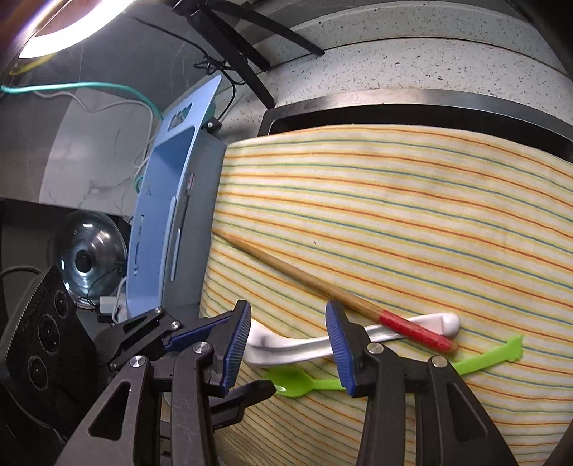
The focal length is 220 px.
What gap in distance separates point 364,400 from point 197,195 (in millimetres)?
213

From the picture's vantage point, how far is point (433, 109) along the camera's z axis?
121 mm

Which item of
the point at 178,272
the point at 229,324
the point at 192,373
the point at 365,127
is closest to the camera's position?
the point at 192,373

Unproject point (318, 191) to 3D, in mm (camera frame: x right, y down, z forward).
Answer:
(20, -38, 142)

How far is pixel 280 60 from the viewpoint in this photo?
0.23 meters

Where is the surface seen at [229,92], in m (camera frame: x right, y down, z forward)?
(-0.102, -0.274, 0.306)

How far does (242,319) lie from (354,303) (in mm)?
60

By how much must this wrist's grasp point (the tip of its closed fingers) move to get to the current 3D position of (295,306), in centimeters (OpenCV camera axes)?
(0.4, 0.2, 1.6)

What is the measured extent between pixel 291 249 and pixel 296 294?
0.101 ft

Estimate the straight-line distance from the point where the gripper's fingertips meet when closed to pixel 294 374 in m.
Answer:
0.05

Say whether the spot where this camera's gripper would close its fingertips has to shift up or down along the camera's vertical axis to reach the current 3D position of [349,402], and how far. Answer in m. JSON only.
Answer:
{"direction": "down", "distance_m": 0.062}

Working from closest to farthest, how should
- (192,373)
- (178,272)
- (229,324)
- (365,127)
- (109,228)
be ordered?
(192,373)
(229,324)
(365,127)
(178,272)
(109,228)

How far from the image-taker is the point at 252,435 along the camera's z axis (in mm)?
155

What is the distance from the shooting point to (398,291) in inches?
4.17

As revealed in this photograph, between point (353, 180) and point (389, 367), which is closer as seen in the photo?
point (389, 367)

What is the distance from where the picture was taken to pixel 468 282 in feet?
0.27

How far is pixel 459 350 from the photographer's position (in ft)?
0.26

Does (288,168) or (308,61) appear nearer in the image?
(288,168)

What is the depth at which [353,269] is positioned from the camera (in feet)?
0.41

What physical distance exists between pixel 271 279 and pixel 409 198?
10.7 centimetres

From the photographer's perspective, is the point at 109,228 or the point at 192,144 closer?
the point at 192,144

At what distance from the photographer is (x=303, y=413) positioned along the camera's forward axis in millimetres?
131

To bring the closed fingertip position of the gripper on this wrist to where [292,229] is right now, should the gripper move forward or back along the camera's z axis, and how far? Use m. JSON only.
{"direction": "forward", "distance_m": 0.022}

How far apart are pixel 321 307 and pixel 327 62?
10.47 inches

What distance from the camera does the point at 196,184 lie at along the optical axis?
0.614 feet

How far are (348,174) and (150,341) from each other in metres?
0.17

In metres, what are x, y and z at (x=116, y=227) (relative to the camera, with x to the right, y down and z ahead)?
(-0.512, -0.065, 0.513)
